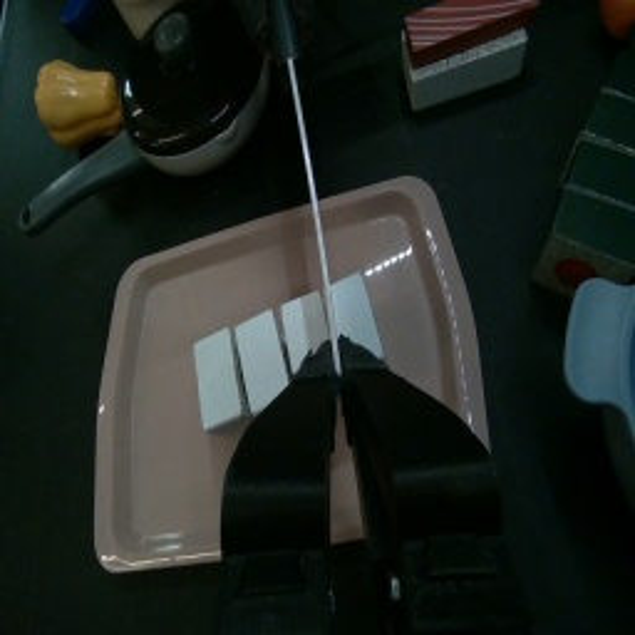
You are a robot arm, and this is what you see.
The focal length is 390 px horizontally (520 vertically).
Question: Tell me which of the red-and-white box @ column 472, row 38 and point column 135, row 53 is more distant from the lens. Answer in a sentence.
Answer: Comparing how far the red-and-white box @ column 472, row 38 and point column 135, row 53 are from the camera, the farther is point column 135, row 53.

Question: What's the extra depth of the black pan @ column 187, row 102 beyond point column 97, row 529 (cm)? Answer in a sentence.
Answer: Seen from the camera, the black pan @ column 187, row 102 lies further off than point column 97, row 529 by about 4.8 centimetres.

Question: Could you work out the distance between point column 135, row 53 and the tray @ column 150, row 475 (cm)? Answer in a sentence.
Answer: The segment joining point column 135, row 53 and the tray @ column 150, row 475 has a length of 22.7 centimetres.

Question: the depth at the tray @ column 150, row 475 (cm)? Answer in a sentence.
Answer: The camera is separated from the tray @ column 150, row 475 by 22.7 centimetres.

